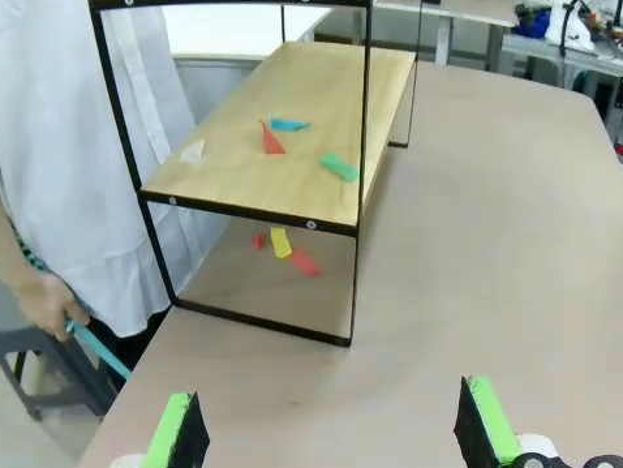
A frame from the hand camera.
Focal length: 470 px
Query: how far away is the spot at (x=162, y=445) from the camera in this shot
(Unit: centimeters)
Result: It's about 10.5 centimeters away.
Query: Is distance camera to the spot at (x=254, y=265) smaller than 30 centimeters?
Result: No
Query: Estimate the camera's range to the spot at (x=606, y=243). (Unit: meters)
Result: 0.579 meters, roughly.
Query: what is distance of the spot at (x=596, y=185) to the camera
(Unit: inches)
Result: Its depth is about 26.7 inches.
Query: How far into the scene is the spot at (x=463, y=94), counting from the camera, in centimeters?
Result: Estimated at 91.2 centimeters.
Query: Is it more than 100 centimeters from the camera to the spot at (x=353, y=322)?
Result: No
